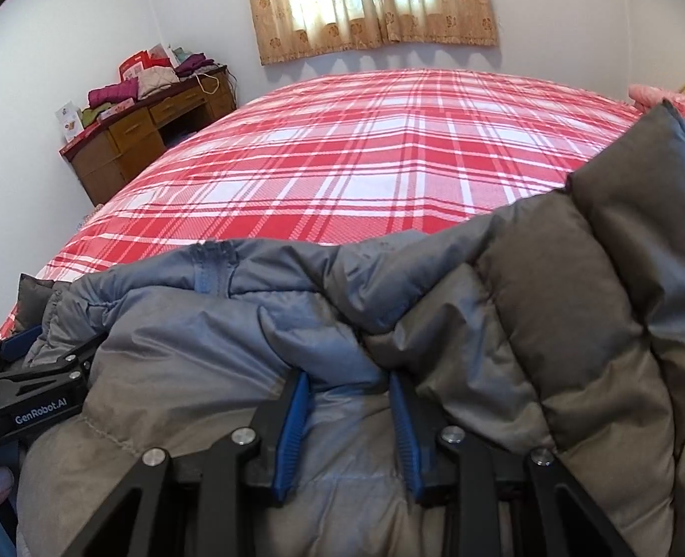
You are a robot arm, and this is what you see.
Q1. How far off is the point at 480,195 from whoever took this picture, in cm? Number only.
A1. 21.1

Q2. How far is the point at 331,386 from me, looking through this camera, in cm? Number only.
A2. 11.6

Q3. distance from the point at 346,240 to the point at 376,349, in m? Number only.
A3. 0.095

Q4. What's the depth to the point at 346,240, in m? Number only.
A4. 0.196

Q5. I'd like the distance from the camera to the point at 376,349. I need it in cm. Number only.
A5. 11.8

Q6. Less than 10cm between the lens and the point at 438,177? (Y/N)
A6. N.

